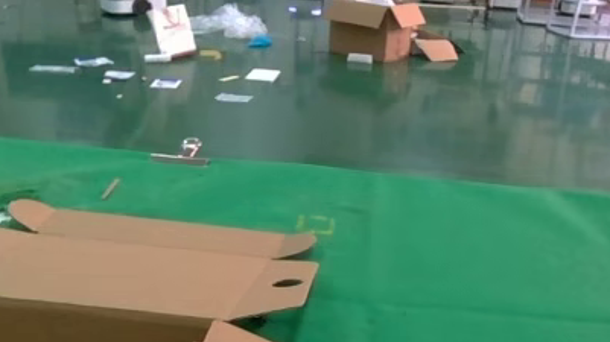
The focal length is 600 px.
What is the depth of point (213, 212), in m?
0.64
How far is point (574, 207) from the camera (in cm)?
69.2
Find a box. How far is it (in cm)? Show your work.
Location: (374, 31)
Edges: (330, 26), (410, 33)
Span in pixels = sqrt((410 - 330)**2 + (33 - 26)**2) = 80 px
Physical span ~ 55.1 cm
Depth = focal length * physical span / span in pixels = 600 * 55.1 / 80 = 413.2 cm
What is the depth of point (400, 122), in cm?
304.3
